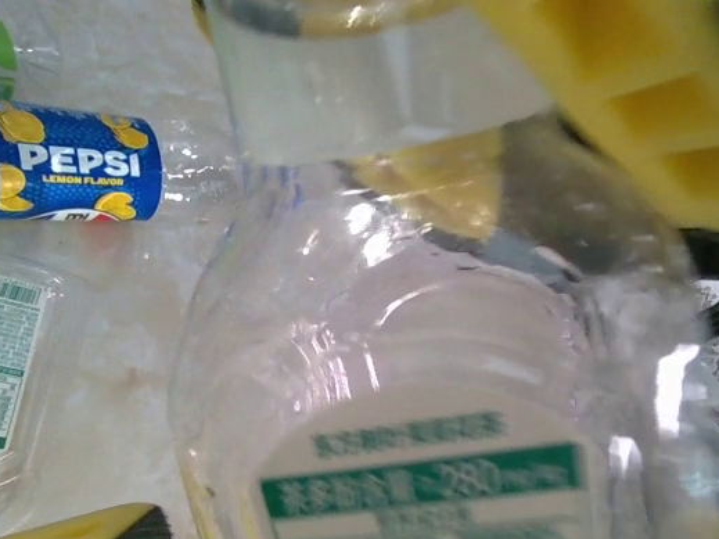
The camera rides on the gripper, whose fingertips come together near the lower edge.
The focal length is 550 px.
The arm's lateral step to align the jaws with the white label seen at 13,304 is 16.1 cm left.
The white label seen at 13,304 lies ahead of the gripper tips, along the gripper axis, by 12.8 cm.
